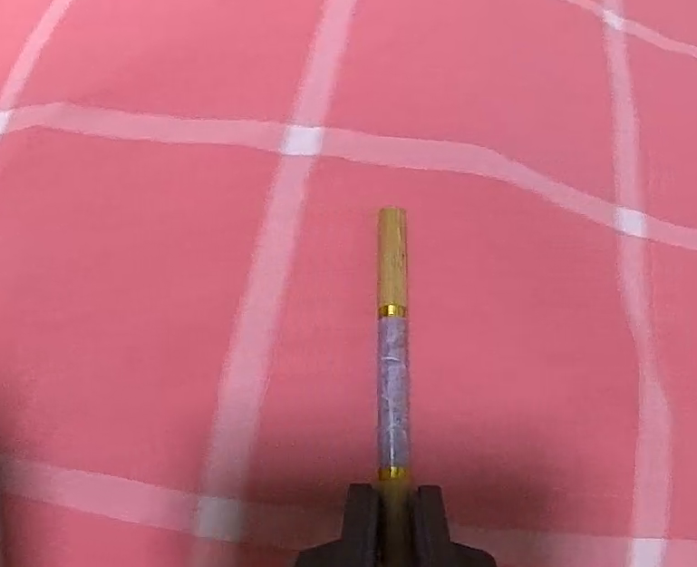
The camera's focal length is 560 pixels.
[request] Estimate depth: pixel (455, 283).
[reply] 0.142 metres
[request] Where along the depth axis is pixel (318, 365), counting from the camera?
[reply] 0.131 metres
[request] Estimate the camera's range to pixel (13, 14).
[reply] 0.172 metres
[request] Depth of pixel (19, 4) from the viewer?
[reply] 0.174 metres
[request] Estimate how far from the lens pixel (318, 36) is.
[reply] 0.168 metres
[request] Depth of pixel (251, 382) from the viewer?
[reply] 0.128 metres
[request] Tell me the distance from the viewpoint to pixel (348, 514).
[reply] 0.100 metres
